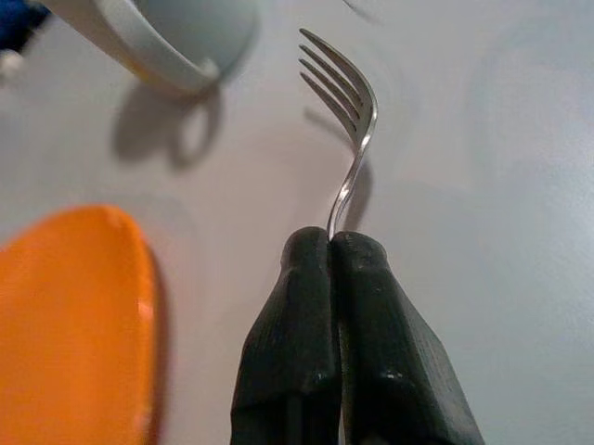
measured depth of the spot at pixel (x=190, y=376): 127 millimetres
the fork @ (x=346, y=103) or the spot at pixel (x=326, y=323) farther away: the fork @ (x=346, y=103)
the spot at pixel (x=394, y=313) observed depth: 69 millimetres
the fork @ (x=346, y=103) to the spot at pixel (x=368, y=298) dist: 84 millimetres
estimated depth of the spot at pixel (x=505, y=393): 81 millimetres
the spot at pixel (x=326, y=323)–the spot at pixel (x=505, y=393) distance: 47 millimetres
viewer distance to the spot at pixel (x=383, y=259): 96 millimetres
